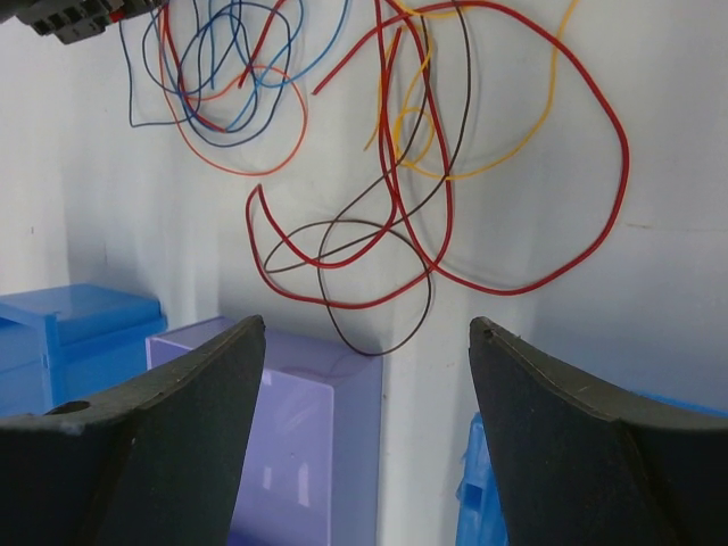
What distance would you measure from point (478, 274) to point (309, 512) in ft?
0.847

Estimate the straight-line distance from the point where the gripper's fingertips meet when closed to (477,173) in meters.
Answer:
0.168

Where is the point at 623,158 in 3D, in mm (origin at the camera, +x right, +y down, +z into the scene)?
(139, -64, 241)

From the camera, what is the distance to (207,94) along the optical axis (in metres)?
0.370

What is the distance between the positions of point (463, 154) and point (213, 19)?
0.237 m

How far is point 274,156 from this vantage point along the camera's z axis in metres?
0.348

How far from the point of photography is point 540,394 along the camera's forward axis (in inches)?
3.41

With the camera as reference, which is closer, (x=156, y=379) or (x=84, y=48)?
(x=156, y=379)

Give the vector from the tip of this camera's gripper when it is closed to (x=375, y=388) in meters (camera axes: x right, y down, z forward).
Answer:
(0.006, 0.065, 0.174)

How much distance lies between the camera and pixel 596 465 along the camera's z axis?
2.58 inches

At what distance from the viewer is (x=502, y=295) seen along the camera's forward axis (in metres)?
0.280

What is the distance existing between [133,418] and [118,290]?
17.84 inches

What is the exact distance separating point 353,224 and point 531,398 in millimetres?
246

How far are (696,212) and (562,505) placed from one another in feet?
0.716

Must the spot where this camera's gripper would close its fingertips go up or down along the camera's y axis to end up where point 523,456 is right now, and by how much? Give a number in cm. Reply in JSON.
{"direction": "down", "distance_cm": 2.3}

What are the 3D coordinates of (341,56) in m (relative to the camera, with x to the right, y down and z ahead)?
(-0.019, -0.153, 0.309)

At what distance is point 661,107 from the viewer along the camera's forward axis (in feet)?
0.755

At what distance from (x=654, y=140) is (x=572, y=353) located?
12.7 cm

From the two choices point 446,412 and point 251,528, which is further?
point 251,528

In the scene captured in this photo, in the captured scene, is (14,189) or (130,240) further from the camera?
(14,189)

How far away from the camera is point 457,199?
0.287 m

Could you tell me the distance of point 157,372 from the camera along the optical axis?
96 millimetres

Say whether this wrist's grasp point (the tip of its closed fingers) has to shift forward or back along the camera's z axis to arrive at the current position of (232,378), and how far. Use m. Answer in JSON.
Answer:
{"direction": "back", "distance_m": 0.035}

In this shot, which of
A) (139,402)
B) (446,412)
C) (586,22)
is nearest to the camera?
(139,402)

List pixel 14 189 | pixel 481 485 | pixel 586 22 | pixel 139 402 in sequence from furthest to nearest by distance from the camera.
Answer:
pixel 14 189 → pixel 586 22 → pixel 481 485 → pixel 139 402

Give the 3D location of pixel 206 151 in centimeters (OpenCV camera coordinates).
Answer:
(-14.0, -10.6, 38.0)

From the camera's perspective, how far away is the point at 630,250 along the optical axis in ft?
0.810
